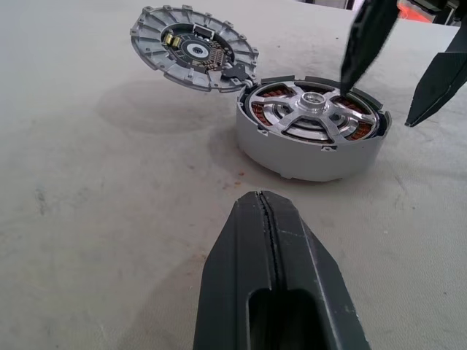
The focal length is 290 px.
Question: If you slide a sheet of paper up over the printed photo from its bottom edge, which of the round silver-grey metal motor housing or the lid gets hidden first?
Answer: The round silver-grey metal motor housing.

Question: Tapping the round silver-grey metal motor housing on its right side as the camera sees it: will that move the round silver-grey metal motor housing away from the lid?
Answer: No.

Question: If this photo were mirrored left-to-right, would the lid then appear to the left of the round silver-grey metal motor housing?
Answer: No.

